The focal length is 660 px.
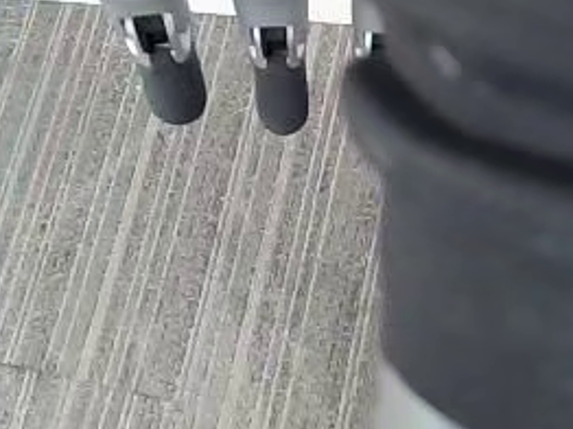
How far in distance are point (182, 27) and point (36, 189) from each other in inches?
21.43

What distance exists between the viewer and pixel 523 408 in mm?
89

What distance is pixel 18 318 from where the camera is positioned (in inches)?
25.46

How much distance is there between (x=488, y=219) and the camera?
7.5 cm

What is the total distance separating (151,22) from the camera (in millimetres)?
150

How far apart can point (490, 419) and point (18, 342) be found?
0.609 m

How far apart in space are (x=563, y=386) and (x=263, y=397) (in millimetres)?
504

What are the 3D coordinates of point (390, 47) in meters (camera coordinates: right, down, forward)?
(0.013, -0.021, 0.079)

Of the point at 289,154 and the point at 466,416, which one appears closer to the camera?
the point at 466,416

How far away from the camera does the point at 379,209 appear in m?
0.567

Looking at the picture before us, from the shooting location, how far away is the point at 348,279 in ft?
1.855

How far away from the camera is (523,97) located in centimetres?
6.7

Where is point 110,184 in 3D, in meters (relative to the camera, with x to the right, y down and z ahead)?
(-0.154, -0.030, 0.641)

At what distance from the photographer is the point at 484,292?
8.2cm

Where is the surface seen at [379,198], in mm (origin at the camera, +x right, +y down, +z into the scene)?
(81, -15, 568)

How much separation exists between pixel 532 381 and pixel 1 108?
0.683 meters

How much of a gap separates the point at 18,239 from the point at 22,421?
154 mm

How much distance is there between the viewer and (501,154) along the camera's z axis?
71 millimetres

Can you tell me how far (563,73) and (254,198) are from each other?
0.538 m
